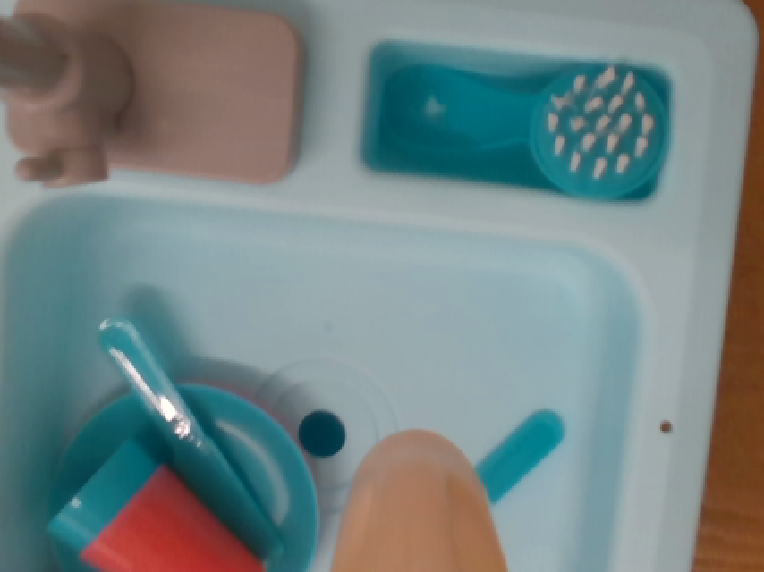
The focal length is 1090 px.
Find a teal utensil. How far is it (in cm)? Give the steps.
Location: (594, 127)
Opposite edges: (389, 132), (666, 132)
Size in the image = 666 - 389 = 277 px
Real size: about 9.2 cm
Distance = focal length * real size / size in the image = 1090 * 9.2 / 277 = 36.2 cm
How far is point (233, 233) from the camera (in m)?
0.399
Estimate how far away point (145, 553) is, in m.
0.368
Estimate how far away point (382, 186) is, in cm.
33.4
